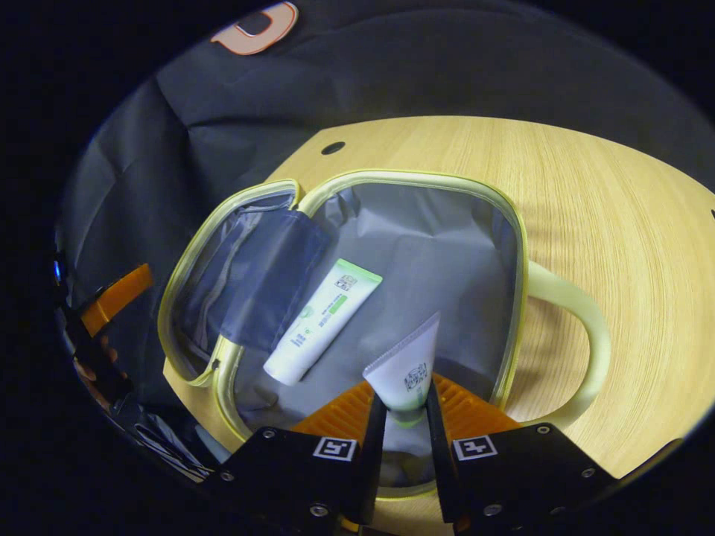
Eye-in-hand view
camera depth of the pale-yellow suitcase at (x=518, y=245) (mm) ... 131
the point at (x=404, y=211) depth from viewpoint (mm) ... 229
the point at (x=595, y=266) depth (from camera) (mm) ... 149
